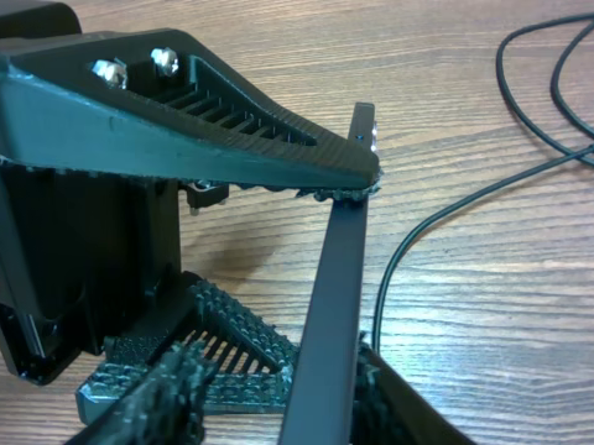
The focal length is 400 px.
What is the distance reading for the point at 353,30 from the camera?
1.344 feet

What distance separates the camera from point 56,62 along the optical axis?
76 mm

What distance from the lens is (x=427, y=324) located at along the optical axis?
0.829 ft

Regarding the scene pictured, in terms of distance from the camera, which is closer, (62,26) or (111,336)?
(111,336)

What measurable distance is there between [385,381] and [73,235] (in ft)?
0.286

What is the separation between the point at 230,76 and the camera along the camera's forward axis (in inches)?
4.26

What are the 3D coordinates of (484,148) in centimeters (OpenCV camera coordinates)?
(14.6, -5.7, 31.8)

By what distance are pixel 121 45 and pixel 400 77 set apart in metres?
0.319

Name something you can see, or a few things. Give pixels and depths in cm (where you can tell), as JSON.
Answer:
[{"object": "black cable", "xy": [408, 237]}, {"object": "phone", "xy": [333, 297], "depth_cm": 6.7}]

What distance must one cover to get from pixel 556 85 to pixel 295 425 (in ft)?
1.276

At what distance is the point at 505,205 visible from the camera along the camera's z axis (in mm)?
290

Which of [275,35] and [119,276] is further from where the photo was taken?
[275,35]

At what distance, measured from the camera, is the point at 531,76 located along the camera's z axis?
0.353 metres

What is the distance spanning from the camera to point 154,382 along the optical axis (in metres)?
0.071

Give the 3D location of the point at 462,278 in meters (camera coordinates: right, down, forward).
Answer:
(0.107, 0.037, 0.266)

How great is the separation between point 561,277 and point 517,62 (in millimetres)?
207

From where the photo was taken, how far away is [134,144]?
0.257 ft

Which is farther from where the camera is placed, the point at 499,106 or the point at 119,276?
the point at 499,106
